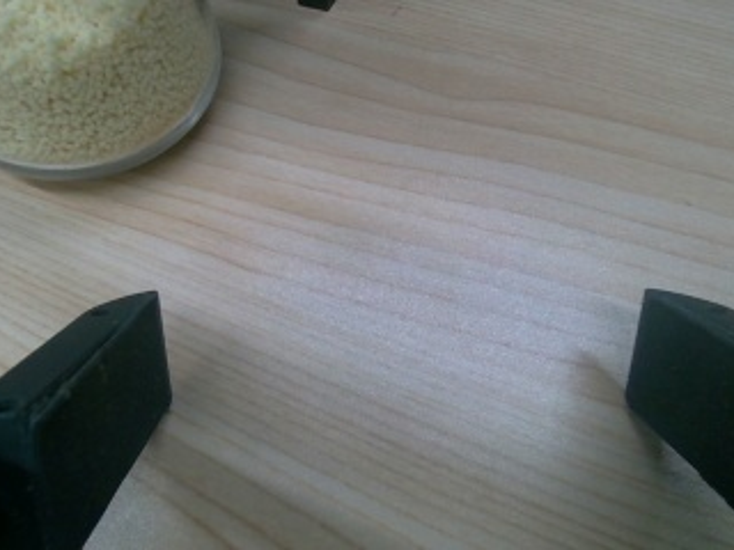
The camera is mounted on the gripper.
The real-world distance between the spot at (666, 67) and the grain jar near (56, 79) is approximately 21.0 centimeters.
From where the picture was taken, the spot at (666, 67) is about 19.4 centimeters away.
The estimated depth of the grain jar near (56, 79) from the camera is 12.9 centimeters.
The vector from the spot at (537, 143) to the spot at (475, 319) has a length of 7.2 centimeters.
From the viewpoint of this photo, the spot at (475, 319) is 14.5 centimeters away.
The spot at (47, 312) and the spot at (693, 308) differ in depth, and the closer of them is the spot at (693, 308).
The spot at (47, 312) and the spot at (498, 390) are 13.3 centimeters apart.
